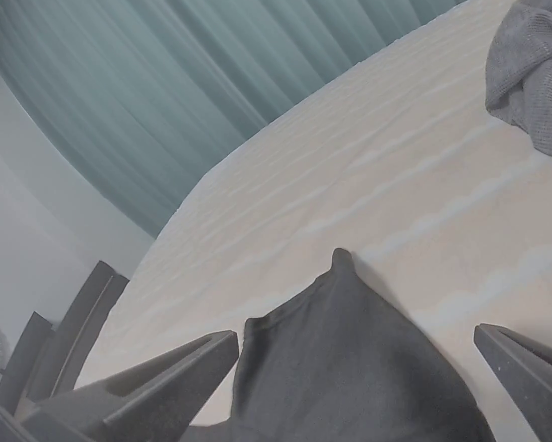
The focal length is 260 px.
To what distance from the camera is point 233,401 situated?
0.20 m

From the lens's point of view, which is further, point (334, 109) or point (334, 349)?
point (334, 109)

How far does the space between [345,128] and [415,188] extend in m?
0.28

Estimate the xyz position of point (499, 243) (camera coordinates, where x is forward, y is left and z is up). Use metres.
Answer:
(0.128, -0.141, -0.017)

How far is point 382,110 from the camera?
39.6cm

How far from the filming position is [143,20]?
120.3 cm

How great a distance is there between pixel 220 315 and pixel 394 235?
23.8 centimetres

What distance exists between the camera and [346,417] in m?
0.13

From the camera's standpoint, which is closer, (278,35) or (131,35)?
(278,35)

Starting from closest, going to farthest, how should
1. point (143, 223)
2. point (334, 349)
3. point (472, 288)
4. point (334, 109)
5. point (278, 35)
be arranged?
point (472, 288) → point (334, 349) → point (334, 109) → point (278, 35) → point (143, 223)

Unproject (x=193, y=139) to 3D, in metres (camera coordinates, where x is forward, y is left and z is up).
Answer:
(1.663, 0.546, 0.507)

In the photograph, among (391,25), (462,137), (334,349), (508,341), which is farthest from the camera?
(391,25)

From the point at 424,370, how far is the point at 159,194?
2244 mm

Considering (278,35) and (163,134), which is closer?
(278,35)

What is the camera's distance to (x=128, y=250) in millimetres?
2301

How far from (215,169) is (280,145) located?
657 millimetres

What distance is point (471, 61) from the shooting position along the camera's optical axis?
0.955ft

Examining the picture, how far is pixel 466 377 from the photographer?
10.1cm

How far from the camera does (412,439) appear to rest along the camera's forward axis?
0.309 ft

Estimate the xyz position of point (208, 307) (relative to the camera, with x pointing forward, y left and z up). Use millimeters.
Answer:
(370, 98, -120)

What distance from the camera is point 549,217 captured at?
0.346ft

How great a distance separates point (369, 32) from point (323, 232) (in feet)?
3.94

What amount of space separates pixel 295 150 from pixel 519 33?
473 mm
